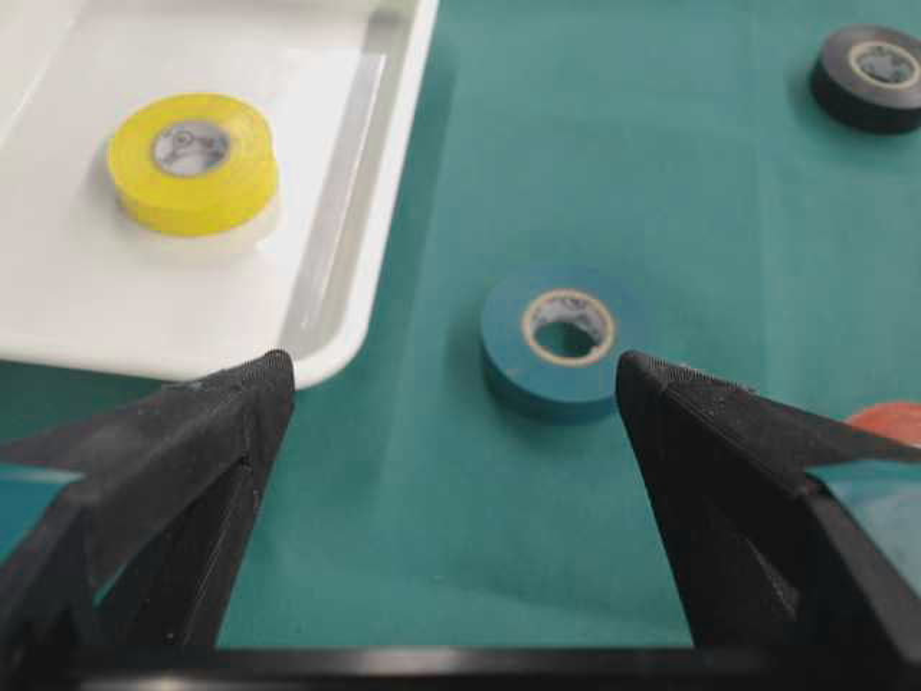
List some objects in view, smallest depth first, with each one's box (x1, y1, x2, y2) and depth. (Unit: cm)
1. blue tape roll: [482, 266, 645, 422]; 36.3 cm
2. yellow tape roll: [108, 94, 278, 236]; 42.2 cm
3. black tape roll: [812, 24, 921, 134]; 48.2 cm
4. white plastic tray: [0, 0, 437, 387]; 48.5 cm

